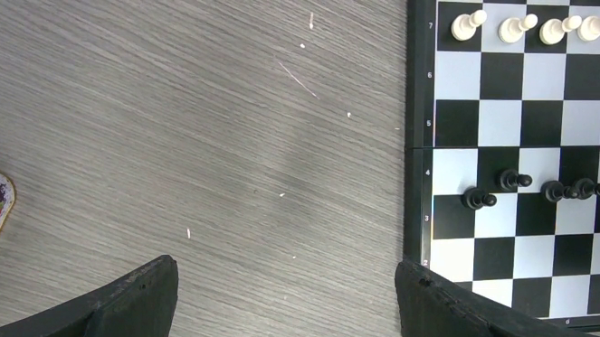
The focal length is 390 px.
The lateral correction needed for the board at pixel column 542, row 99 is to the right.
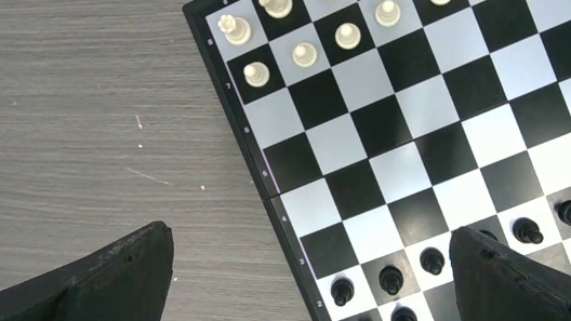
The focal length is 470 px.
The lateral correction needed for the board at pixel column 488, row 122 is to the right.
